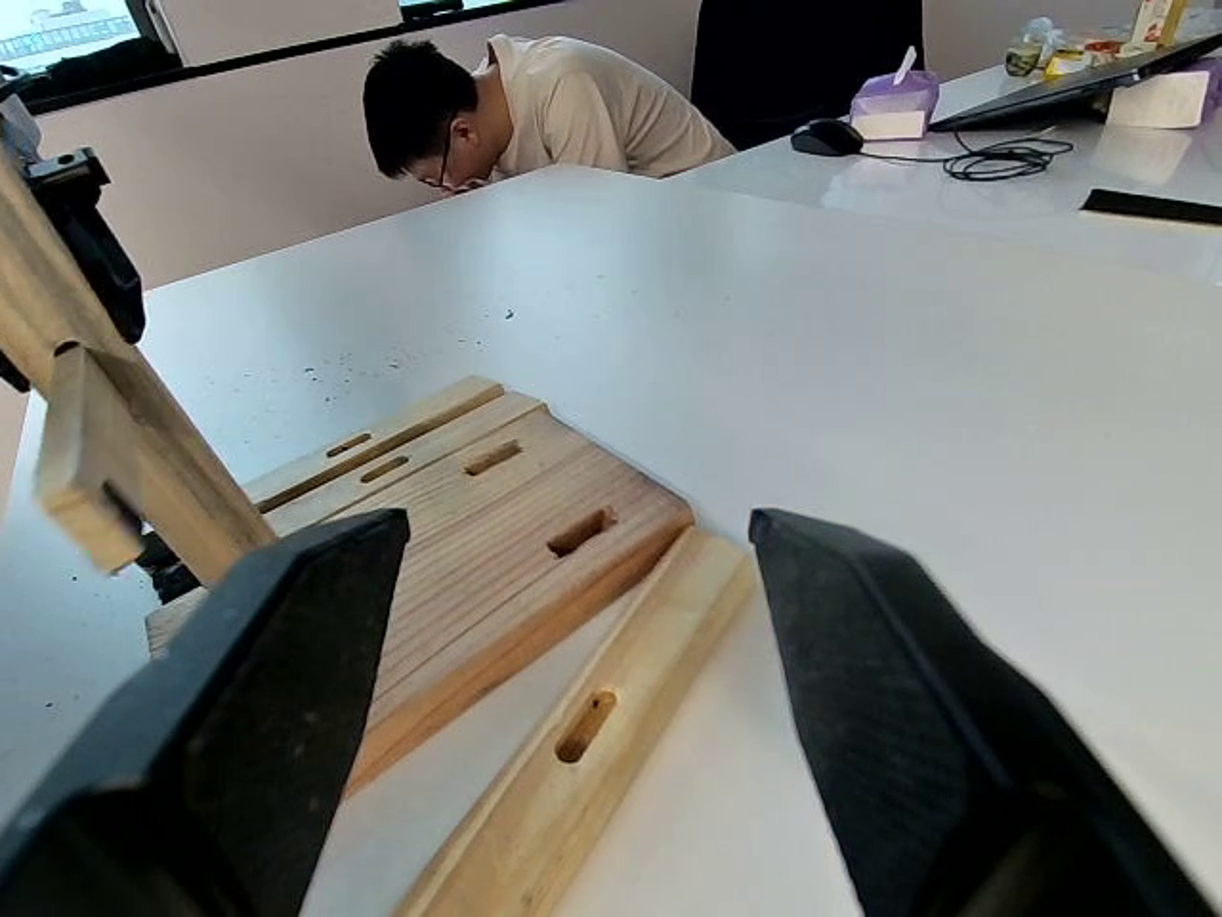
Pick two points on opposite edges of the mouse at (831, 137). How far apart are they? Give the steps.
True span ~ 9.1 cm
Edges: (791, 137), (862, 137)
Apparent span = 862 - 791 = 71 px
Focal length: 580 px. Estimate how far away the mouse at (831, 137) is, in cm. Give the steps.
Distance from the camera = focal length * true span / apparent span = 580 * 9.1 / 71 = 74.3 cm
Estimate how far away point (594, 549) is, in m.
0.257
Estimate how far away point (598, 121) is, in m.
0.971
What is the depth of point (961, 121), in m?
0.753
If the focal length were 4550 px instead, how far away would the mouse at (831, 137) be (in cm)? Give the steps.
Distance from the camera = focal length * true span / apparent span = 4550 * 9.1 / 71 = 583.2 cm
